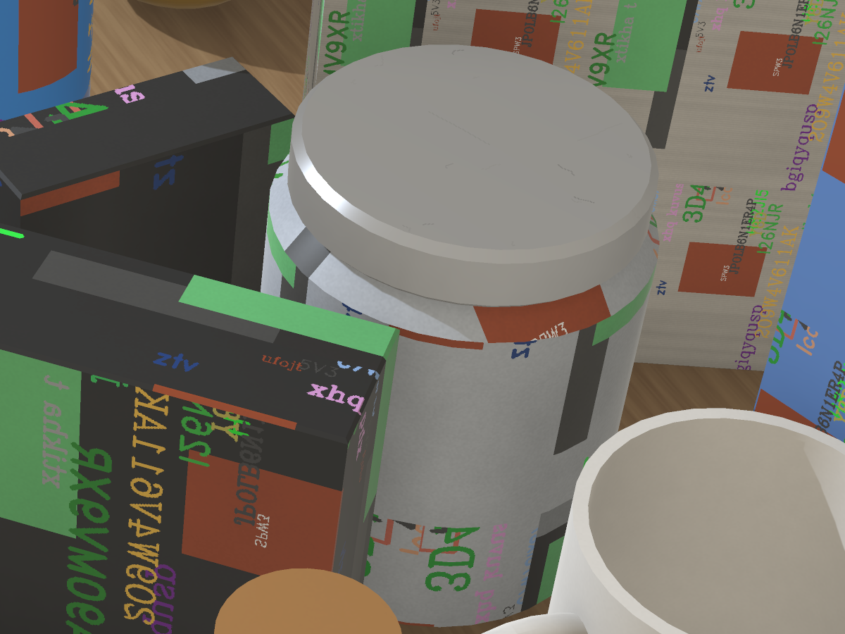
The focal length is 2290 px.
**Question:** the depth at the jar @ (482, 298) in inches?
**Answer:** 18.4 inches.

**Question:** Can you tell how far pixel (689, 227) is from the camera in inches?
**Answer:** 23.1 inches or so.

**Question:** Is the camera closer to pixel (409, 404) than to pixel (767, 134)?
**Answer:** yes

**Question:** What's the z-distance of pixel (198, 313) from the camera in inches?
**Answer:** It's 18.3 inches away.

